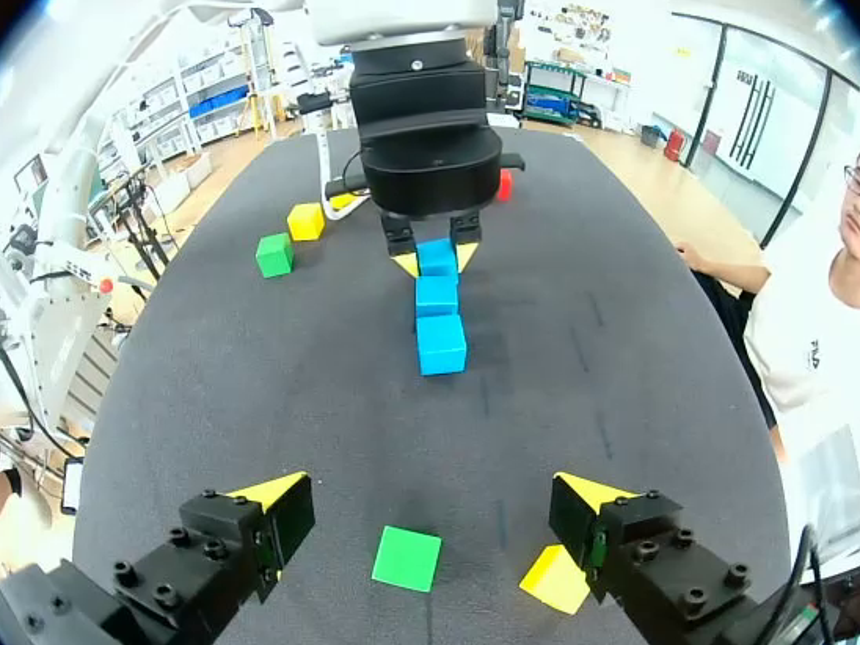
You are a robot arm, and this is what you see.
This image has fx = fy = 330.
Operator: How wide is the blue cube at x=441, y=342, for grasping purposes? In centimetres, please. Tell me briefly.
Robot: The estimated width of the blue cube at x=441, y=342 is 3.1 cm.
Operator: From where this photo was taken, how far away is the green cube at x=407, y=553? In centimetres, please. Tell me briefly.
Robot: The z-distance from the camera to the green cube at x=407, y=553 is 14.4 cm.
Operator: distance from camera to the yellow cube at x=305, y=220? In centimetres, please. Tell me briefly.
Robot: Measured from the camera, the yellow cube at x=305, y=220 is 30.4 cm away.
